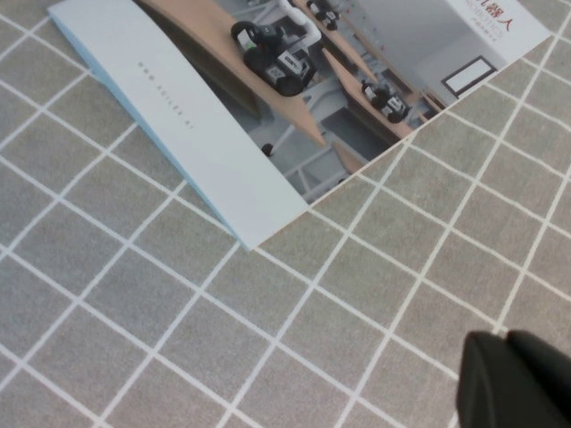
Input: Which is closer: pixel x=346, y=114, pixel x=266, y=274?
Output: pixel x=266, y=274
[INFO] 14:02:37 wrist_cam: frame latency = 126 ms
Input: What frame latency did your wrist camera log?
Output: The logged frame latency was 126 ms.
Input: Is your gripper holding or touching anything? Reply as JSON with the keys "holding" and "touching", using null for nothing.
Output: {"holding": null, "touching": null}
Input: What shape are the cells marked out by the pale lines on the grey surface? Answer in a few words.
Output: Roughly square
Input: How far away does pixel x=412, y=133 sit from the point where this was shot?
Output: 13.9 in
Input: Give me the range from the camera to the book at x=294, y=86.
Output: 13.9 in
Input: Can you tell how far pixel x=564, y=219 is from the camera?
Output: 13.4 in
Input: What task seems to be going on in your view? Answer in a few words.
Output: Unclear; perhaps approaching the printed booklet
